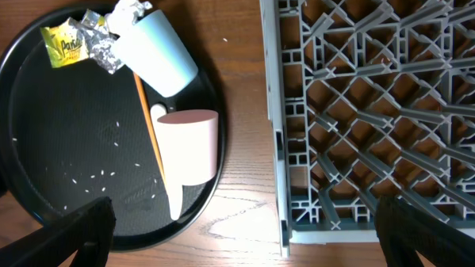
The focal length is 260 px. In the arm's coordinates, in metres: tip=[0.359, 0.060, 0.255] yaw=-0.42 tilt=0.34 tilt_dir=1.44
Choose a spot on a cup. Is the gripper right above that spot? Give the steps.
Cup: pixel (150, 49)
Where the gripper would land: (264, 128)
Gap right in the picture ≈ -0.126 m
Gap up in the picture ≈ 0.096 m
Picture right, in the arm's axes = (cos(yaw), sin(yaw)) = (cos(-0.42), sin(-0.42)) = (0.913, -0.408)
Picture up, in the arm's axes = (-sin(yaw), cos(yaw)) = (0.408, 0.913)
Move = gap right × picture right + gap up × picture up = -0.126 × (0.913, -0.408) + 0.096 × (0.408, 0.913) = (-0.076, 0.139) m
Target = tip + move = (0.359, 0.060) + (-0.076, 0.139) = (0.283, 0.199) m
Length of the move = √((-0.076)² + 0.139²) = 0.158 m
Lined up (within 0.02 m)? 0.158 ≥ 0.02, so no
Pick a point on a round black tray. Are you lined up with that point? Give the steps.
Round black tray: pixel (67, 112)
Where the gripper would land: (264, 128)
Gap right in the picture ≈ -0.294 m
Gap up in the picture ≈ 0.020 m
Picture right, in the arm's axes = (cos(yaw), sin(yaw)) = (cos(-0.42), sin(-0.42)) = (0.913, -0.408)
Picture up, in the arm's axes = (-sin(yaw), cos(yaw)) = (0.408, 0.913)
Move = gap right × picture right + gap up × picture up = -0.294 × (0.913, -0.408) + 0.020 × (0.408, 0.913) = (-0.260, 0.138) m
Target = tip + move = (0.359, 0.060) + (-0.260, 0.138) = (0.099, 0.198) m
Length of the move = √((-0.260)² + 0.138²) = 0.294 m
Lined up (within 0.02 m)? 0.294 ≥ 0.02, so no
